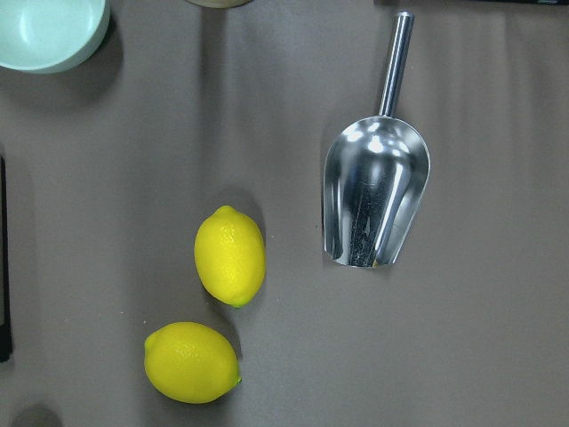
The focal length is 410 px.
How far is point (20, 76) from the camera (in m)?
0.41
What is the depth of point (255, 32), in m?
0.42
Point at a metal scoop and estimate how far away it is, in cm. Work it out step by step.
Pixel: (378, 164)
Endpoints: (345, 128), (428, 155)
Apparent size = sqrt((428 - 345)^2 + (155 - 128)^2) = 87 px
True size: about 8.0 cm
Depth = focal length * true size / apparent size = 410 * 8.0 / 87 = 37.7 cm
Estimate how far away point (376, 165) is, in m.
0.38
